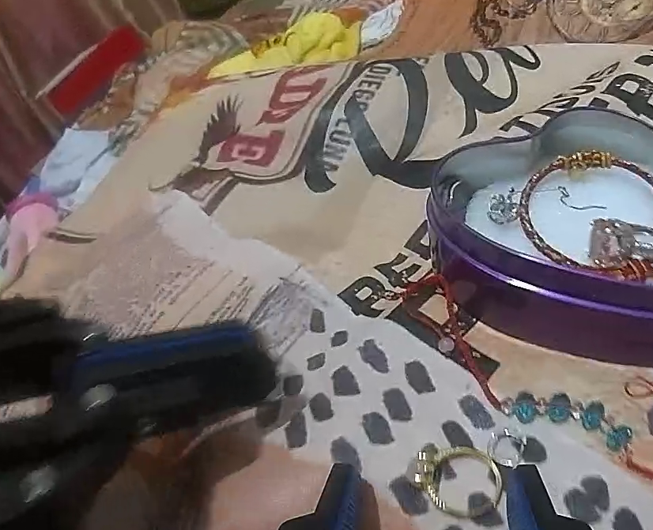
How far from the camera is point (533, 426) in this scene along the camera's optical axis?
0.394ft

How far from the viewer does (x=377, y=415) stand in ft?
0.44

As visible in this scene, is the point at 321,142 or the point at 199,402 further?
the point at 321,142

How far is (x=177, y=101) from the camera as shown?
0.37 m

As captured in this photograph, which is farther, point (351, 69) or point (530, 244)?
point (351, 69)

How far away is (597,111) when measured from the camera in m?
0.17

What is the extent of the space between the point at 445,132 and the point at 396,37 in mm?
363

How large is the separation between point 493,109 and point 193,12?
1.72m

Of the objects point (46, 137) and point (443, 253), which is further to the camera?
point (46, 137)

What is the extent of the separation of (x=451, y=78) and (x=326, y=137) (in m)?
0.08

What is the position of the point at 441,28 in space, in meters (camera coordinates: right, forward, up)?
(0.116, 0.508, 0.278)

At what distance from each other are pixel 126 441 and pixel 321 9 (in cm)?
96.1

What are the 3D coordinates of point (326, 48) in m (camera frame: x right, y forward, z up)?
(-0.012, 0.566, 0.269)

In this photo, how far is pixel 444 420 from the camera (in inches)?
5.04

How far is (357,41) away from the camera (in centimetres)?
59.0

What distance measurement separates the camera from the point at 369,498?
11.7 centimetres

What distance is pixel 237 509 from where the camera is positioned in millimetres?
123
